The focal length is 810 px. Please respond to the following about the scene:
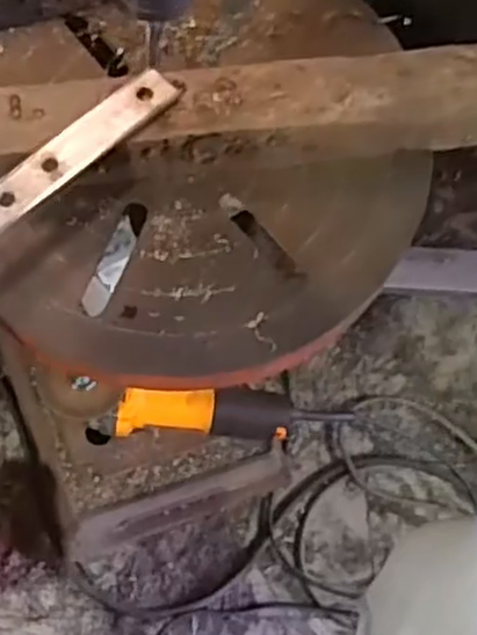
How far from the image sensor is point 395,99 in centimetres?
49.9

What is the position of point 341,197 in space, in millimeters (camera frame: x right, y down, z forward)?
(60, -70, 519)

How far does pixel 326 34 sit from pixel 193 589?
0.677 meters

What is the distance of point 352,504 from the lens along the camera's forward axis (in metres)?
1.052

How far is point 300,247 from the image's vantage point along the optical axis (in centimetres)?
50.9

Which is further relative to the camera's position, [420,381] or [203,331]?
[420,381]

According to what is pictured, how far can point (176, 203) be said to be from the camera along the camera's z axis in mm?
504

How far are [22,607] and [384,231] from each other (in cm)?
69.9

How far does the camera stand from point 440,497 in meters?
1.072

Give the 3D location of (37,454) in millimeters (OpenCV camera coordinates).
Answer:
(-252, 172, 981)

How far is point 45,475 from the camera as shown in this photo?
39.62 inches

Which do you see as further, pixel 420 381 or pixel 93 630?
pixel 420 381

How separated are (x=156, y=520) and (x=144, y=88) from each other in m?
0.624

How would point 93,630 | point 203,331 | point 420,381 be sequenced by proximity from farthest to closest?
1. point 420,381
2. point 93,630
3. point 203,331

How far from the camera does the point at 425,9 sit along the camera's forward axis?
133.7cm

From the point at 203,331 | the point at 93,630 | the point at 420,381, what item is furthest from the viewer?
the point at 420,381

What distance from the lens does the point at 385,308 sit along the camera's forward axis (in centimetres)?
117.5

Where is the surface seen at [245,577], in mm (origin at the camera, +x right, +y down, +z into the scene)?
(8, 330, 1001)

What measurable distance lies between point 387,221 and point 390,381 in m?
0.648

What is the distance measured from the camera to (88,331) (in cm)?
46.5

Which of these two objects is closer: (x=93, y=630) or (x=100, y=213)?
(x=100, y=213)

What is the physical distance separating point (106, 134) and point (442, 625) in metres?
0.376

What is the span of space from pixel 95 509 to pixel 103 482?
0.108 feet
